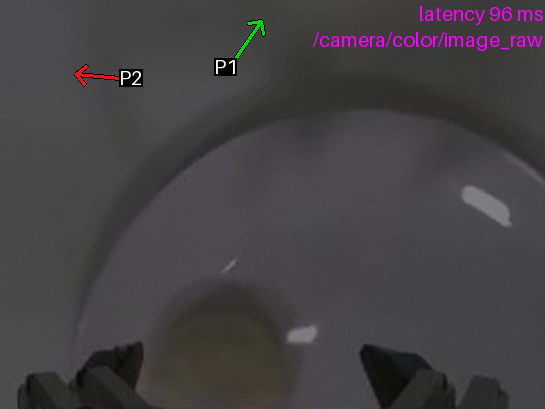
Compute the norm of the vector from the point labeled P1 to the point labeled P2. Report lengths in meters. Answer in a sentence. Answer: The distance of the point labeled P1 from the point labeled P2 is about 0.109 m.
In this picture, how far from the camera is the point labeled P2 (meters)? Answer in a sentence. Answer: Judging by eye, the point labeled P2 is 0.321 m from the camera.
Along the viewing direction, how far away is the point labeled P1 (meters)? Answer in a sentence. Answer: The point labeled P1 sits 0.333 m from the camera.
